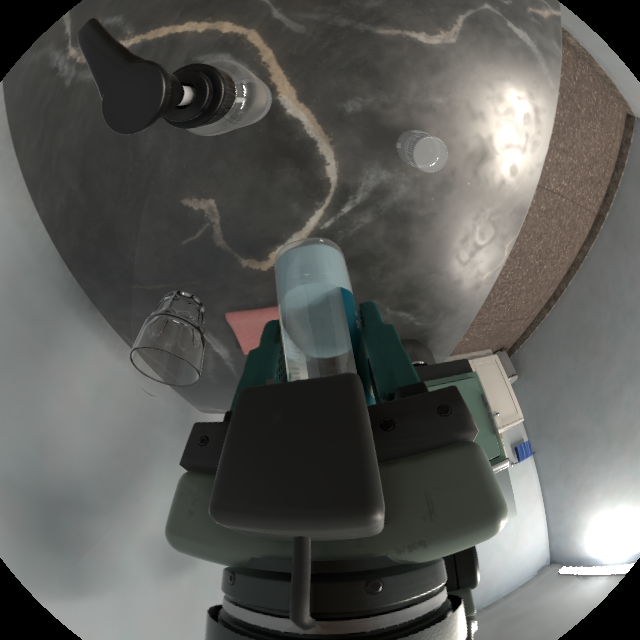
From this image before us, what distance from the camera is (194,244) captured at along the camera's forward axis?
208 mm

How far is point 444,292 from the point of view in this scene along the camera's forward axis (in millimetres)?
292

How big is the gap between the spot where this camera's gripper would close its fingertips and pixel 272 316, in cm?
14.3

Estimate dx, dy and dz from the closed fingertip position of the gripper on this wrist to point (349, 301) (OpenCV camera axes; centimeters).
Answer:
(1.4, -1.6, -3.0)

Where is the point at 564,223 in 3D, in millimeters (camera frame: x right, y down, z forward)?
(1662, -656, 922)

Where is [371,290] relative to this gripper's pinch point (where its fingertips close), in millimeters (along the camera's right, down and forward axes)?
(59, -41, 122)

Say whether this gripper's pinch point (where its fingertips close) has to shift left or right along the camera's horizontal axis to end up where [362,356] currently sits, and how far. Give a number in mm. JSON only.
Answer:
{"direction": "right", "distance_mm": 20}

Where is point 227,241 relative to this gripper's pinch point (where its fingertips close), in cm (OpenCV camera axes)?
(-9.1, -8.2, 5.4)

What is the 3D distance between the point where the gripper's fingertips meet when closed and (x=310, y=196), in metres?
0.116

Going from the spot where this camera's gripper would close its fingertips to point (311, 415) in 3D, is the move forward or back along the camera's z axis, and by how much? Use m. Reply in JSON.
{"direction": "back", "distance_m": 0.112}

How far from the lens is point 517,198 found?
7.13 inches

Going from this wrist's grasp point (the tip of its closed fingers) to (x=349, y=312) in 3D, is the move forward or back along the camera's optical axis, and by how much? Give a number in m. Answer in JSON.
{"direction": "back", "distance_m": 0.034}

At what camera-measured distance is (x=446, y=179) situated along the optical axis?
0.175m

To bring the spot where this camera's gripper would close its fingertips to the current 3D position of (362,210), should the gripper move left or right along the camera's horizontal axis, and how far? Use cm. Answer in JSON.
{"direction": "right", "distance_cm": 3.7}

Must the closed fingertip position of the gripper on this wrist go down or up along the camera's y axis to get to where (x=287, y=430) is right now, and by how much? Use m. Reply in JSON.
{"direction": "down", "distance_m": 0.016}

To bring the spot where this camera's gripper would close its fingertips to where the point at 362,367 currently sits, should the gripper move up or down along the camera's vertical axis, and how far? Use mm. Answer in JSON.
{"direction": "down", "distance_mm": 18}

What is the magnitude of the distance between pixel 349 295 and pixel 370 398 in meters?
0.056

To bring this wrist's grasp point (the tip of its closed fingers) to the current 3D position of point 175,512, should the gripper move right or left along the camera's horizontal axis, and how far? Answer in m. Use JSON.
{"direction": "left", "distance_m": 0.044}
